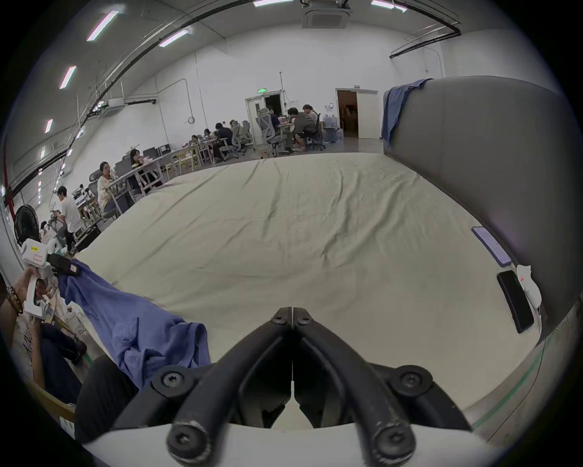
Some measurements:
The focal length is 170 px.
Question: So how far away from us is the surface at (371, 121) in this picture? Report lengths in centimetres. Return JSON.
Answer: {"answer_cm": 542.4}

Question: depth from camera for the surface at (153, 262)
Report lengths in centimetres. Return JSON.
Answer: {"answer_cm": 39.1}

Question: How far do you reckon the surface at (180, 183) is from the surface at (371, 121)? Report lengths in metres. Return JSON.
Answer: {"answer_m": 7.157}

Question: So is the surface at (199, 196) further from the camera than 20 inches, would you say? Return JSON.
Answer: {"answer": true}

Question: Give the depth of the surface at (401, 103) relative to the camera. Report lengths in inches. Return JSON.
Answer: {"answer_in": 25.1}

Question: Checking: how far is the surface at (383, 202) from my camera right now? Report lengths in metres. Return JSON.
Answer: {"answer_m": 0.503}

